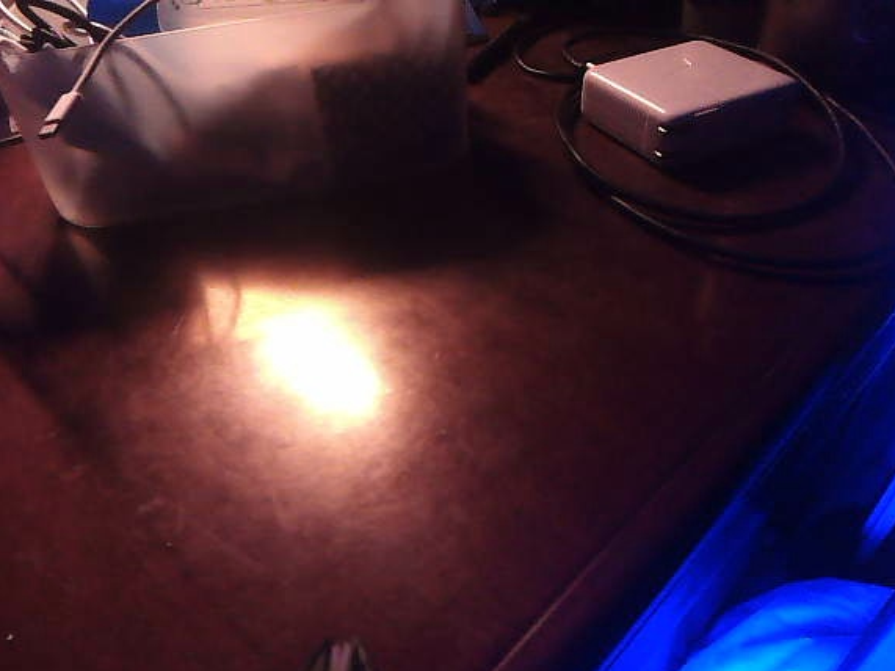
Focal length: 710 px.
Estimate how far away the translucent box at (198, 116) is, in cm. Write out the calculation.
Actual size: about 21.2 cm
Edge pixels: (23, 138), (462, 85)
Apparent size = sqrt((462 - 23)^2 + (138 - 85)^2) = 442 px
Depth = focal length * actual size / apparent size = 710 * 21.2 / 442 = 34.1 cm
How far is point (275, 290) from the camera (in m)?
0.306
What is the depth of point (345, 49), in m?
0.323
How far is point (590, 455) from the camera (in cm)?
22.6
